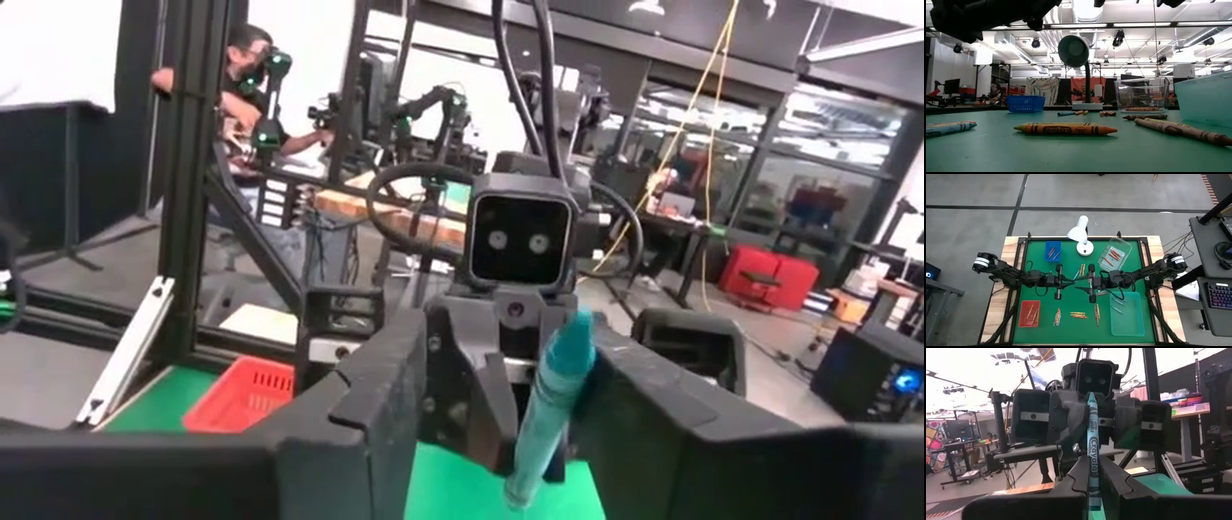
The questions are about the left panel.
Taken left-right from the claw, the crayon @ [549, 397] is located 8 mm right.
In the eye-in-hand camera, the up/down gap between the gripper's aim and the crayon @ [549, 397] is 6 mm down.
